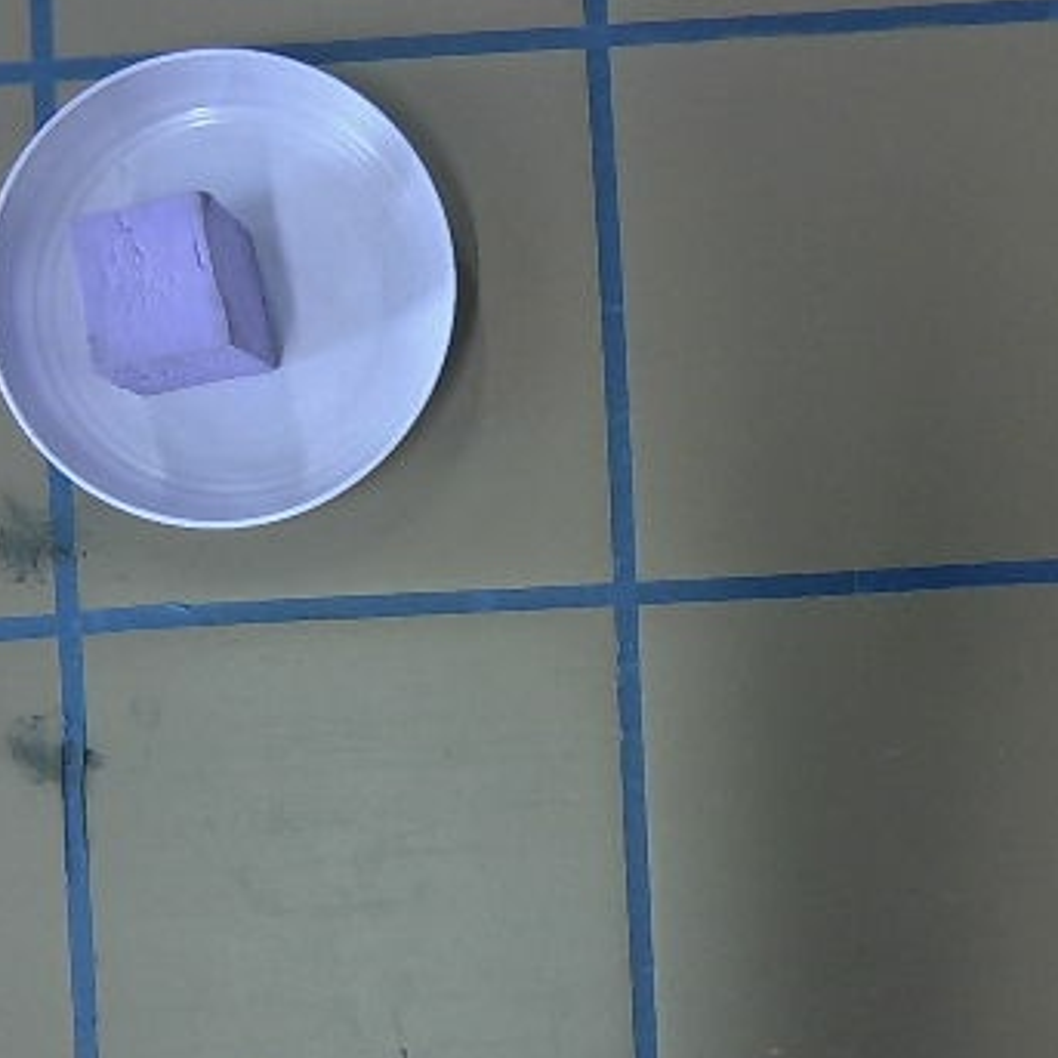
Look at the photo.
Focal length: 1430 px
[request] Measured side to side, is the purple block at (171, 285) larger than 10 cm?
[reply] no
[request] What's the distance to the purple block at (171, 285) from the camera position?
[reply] Its depth is about 55.2 cm.
